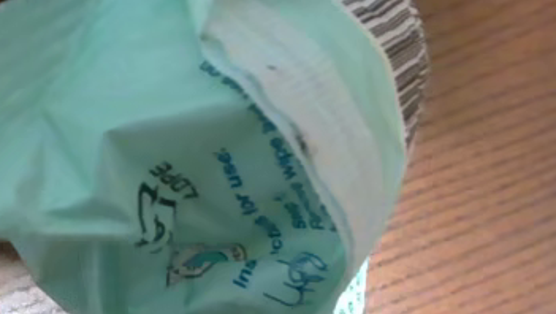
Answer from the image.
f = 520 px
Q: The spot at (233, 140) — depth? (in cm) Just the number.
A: 6.9
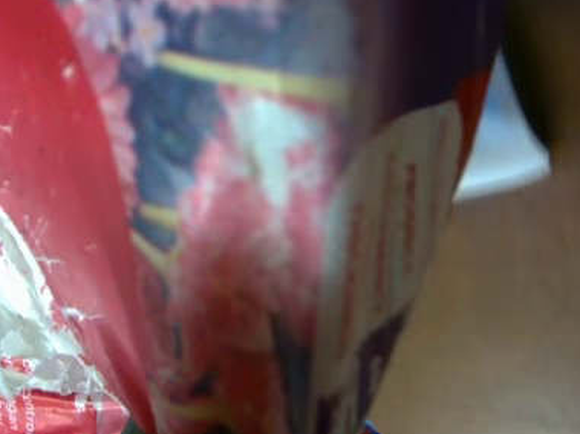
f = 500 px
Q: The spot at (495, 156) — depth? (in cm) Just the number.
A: 21.8
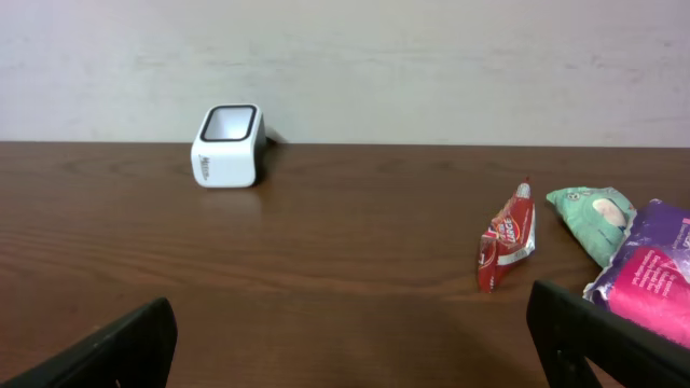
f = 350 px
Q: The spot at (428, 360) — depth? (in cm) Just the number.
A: 26.3
